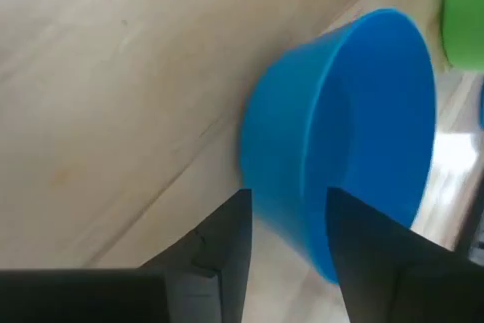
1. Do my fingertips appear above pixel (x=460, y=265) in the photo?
Yes.
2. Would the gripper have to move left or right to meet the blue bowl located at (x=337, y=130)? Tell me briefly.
Should be right.
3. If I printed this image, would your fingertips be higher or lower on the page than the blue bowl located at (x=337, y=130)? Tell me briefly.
The fingertips are lower in the image.
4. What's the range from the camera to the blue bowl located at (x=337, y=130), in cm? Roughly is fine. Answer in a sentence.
It's roughly 19 centimeters from the lens.
